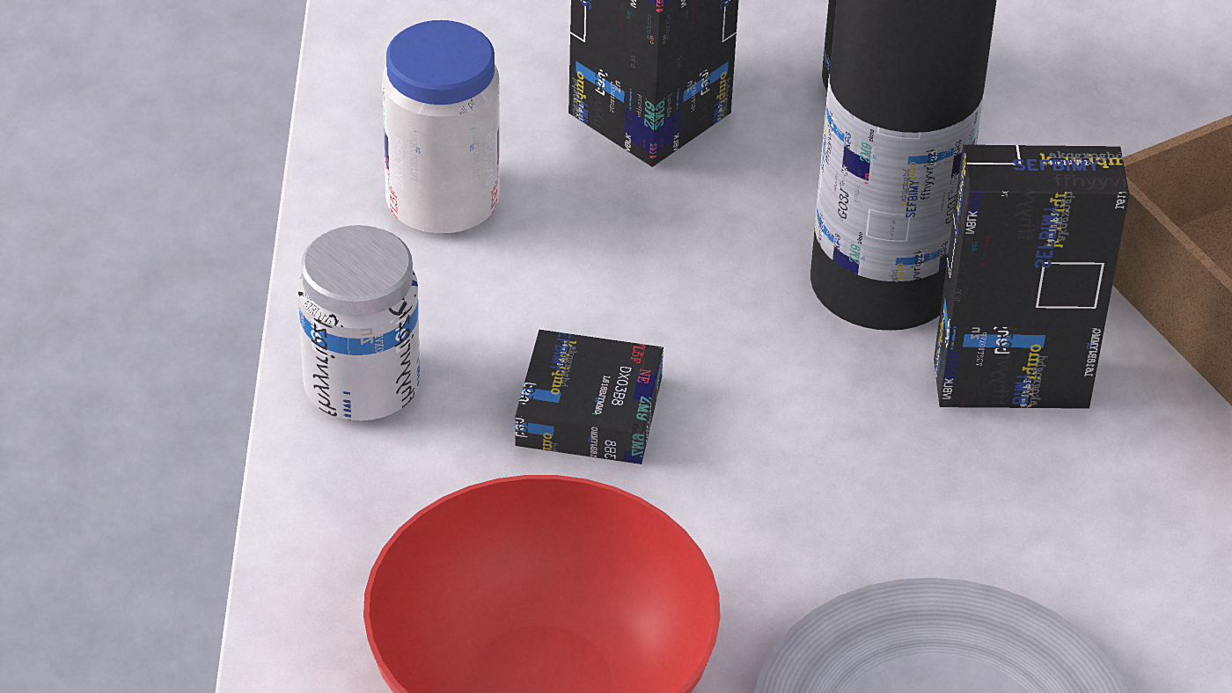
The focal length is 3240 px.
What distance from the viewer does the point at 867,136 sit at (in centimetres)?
182.1

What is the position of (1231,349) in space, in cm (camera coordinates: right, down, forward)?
(35.3, 0.2, 186.1)

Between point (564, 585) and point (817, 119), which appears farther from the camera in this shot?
point (817, 119)

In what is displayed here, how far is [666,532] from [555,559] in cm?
6.9

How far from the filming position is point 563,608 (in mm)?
1751

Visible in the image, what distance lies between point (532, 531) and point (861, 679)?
0.636ft

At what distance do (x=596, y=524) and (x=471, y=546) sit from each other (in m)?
0.07

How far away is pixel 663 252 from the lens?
1.96 meters

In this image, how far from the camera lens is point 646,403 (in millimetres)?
1834

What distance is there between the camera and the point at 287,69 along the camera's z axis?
11.427 ft

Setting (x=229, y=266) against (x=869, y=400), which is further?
(x=229, y=266)

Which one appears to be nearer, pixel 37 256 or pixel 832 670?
pixel 832 670

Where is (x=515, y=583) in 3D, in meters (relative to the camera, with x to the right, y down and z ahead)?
(-0.054, 0.128, 1.753)

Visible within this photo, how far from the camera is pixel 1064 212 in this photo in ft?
5.80

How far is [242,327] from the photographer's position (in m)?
3.20

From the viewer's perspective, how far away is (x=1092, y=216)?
177.0 centimetres

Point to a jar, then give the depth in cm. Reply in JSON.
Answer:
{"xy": [359, 323], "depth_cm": 179.5}

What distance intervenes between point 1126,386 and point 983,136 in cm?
22.9
